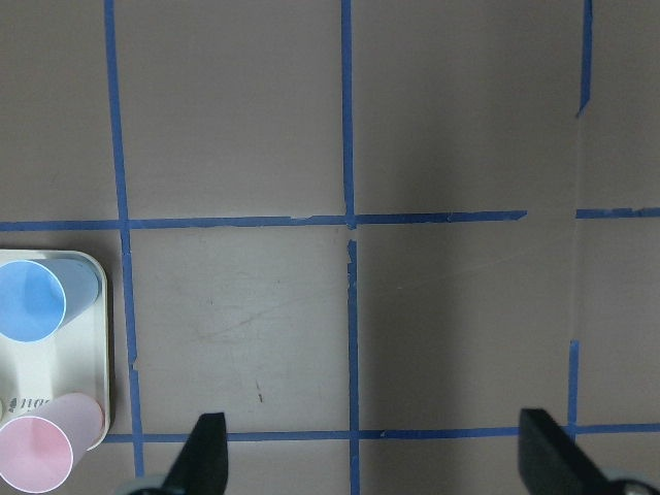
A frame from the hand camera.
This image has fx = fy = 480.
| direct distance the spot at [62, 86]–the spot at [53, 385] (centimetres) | 32.1 |
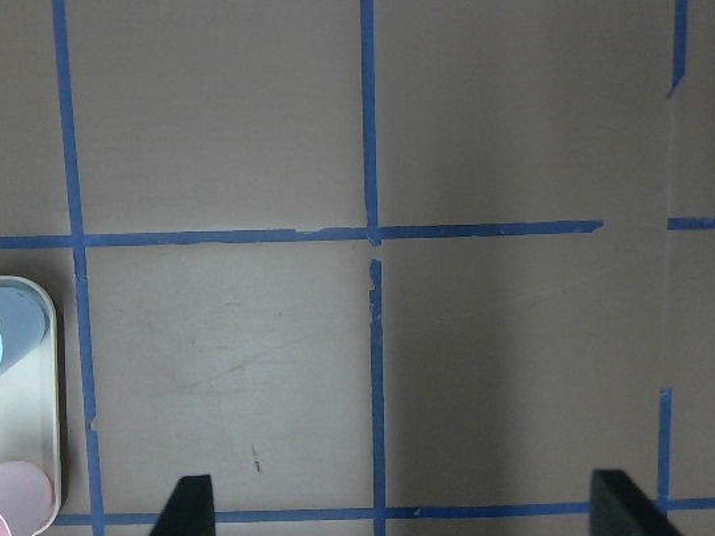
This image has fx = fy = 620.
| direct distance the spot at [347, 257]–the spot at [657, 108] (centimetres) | 27.2 |
